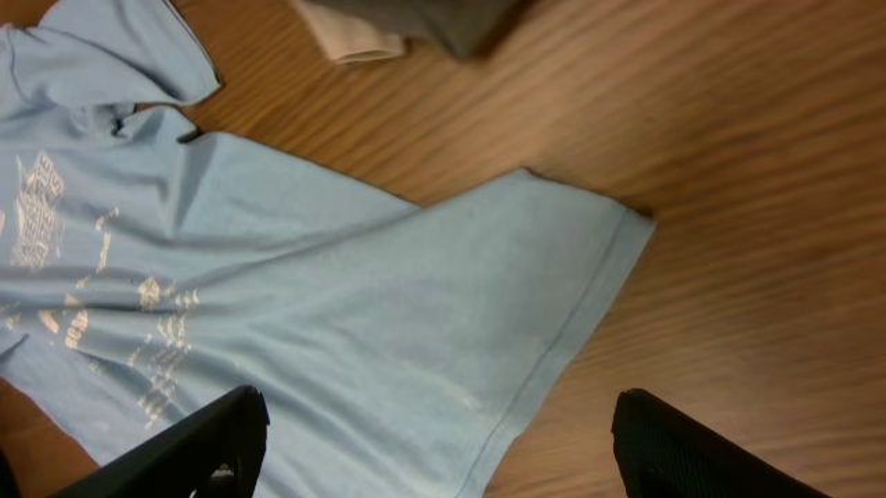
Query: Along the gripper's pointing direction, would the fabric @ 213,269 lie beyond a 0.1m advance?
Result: yes
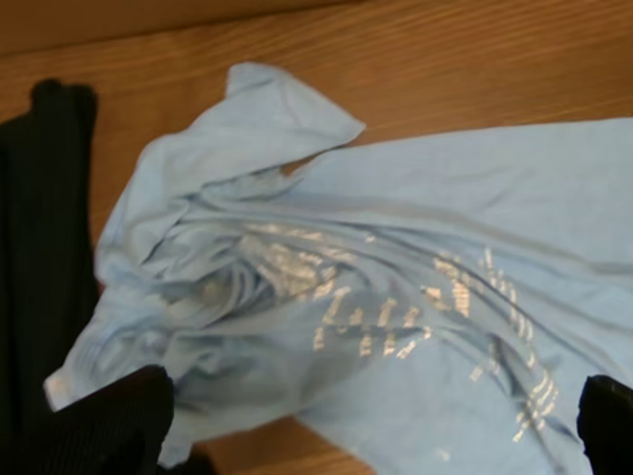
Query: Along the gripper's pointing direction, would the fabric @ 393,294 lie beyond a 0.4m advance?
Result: no
